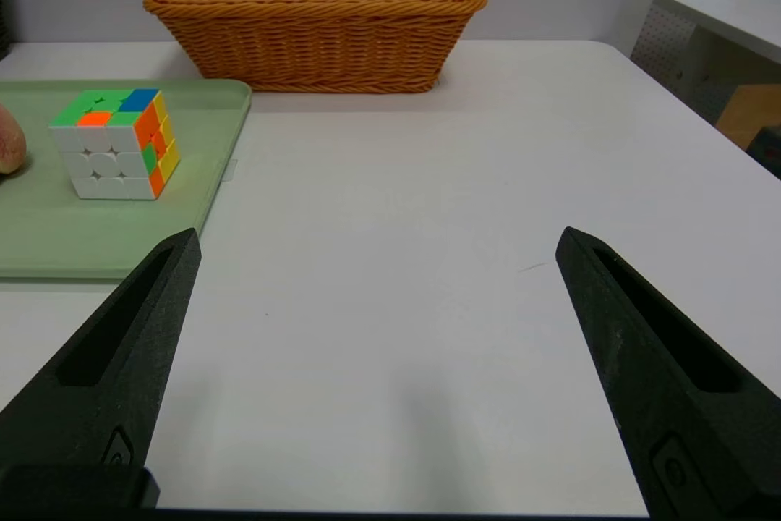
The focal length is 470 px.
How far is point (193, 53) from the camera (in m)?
0.429
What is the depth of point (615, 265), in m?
0.101
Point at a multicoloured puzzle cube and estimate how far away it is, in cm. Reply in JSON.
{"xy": [112, 127], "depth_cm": 28.4}
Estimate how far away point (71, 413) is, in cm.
6.7
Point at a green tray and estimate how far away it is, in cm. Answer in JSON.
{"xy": [16, 230], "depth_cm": 29.9}
